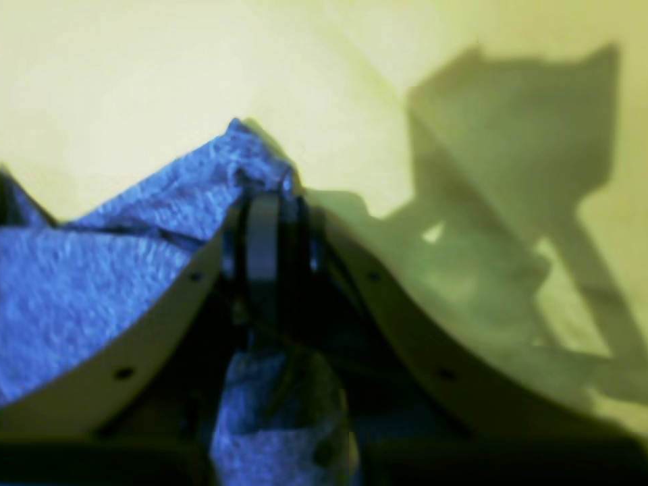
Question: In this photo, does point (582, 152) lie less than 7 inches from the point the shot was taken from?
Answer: Yes.

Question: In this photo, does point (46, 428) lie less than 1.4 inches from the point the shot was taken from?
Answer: No.

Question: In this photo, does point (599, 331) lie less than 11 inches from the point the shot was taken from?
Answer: Yes.

